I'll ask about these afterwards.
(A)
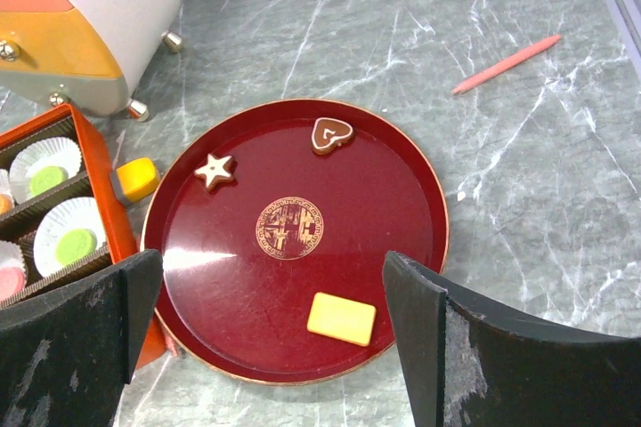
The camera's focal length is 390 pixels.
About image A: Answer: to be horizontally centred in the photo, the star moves right.
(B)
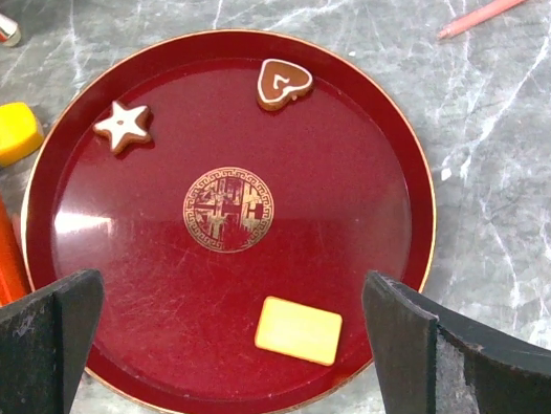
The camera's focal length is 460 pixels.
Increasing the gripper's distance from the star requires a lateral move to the right.
